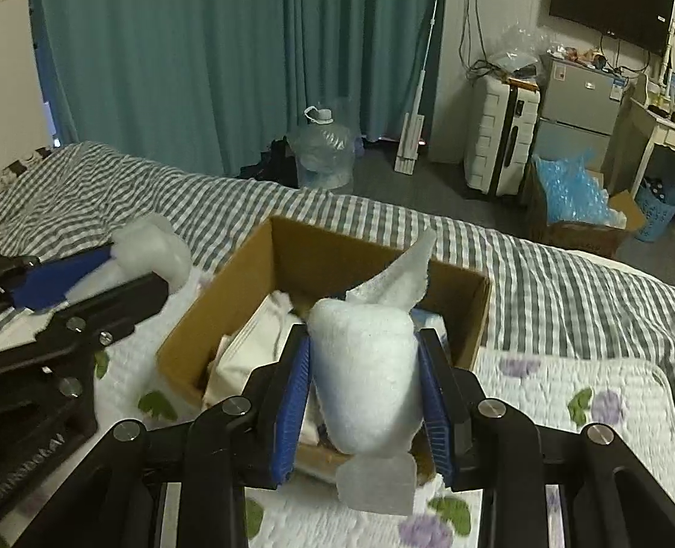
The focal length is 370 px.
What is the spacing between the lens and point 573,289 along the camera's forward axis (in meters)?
0.429

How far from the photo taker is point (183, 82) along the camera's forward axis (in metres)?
1.275

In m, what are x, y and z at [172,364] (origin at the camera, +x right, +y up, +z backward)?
(-0.132, -0.074, -0.271)

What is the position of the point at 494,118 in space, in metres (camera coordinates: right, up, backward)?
(0.711, 0.701, -1.476)

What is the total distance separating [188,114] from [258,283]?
51.99 inches

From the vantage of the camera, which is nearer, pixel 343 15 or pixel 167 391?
pixel 167 391

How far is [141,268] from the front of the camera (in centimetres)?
13.5

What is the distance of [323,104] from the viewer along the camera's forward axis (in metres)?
2.111

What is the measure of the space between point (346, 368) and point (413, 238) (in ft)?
1.300

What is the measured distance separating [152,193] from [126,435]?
0.629 meters

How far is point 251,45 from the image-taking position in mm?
1608

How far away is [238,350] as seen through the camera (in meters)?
0.262

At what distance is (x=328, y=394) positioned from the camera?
11.0 cm

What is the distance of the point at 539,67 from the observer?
1321mm

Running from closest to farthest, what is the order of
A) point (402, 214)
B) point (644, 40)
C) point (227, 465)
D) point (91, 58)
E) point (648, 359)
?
point (227, 465), point (648, 359), point (402, 214), point (91, 58), point (644, 40)

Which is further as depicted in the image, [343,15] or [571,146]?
[343,15]

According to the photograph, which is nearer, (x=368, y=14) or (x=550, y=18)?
(x=550, y=18)

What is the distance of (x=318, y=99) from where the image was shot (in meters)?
2.137

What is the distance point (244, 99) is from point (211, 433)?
1945 millimetres

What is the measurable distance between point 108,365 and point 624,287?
70.2 cm

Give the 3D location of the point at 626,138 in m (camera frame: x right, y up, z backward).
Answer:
(1.549, 0.698, -1.451)

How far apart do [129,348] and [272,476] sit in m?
0.400

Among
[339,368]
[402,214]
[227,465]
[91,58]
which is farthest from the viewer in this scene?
[91,58]
